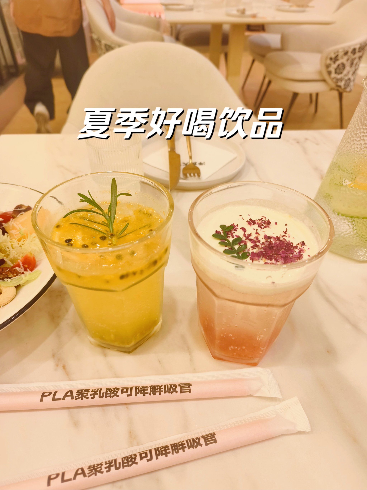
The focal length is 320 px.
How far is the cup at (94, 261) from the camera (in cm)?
24.6
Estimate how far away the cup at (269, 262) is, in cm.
24.0
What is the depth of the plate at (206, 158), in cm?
51.1
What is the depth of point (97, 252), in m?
0.20
